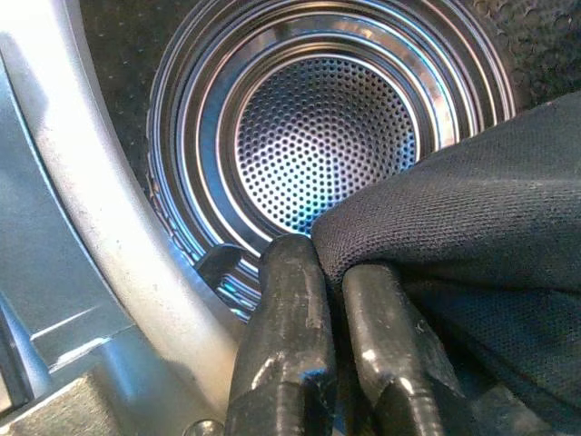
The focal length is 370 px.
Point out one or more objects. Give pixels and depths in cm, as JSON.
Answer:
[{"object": "perforated steel drum", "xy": [327, 135], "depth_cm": 63.4}]

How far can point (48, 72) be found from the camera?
0.11 m

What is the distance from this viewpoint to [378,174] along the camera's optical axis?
0.64 metres

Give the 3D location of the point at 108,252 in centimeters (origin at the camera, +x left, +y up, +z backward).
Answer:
(5.8, -1.1, -11.6)

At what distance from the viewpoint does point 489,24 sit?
51.6 centimetres

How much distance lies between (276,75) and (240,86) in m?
0.06

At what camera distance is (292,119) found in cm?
62.8

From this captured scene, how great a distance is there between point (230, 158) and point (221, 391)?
548 millimetres

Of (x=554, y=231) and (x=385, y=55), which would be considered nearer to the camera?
(x=554, y=231)

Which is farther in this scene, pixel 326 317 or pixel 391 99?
pixel 391 99

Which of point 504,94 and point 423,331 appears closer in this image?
point 423,331

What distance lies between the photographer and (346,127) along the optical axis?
2.077ft

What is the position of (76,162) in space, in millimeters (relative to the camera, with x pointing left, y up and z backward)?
(66, 17, -114)

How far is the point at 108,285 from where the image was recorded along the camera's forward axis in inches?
4.53

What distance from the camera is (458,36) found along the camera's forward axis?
1.818 feet

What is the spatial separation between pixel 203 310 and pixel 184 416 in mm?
28

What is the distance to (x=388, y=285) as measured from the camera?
0.220 feet

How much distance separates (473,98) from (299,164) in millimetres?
294
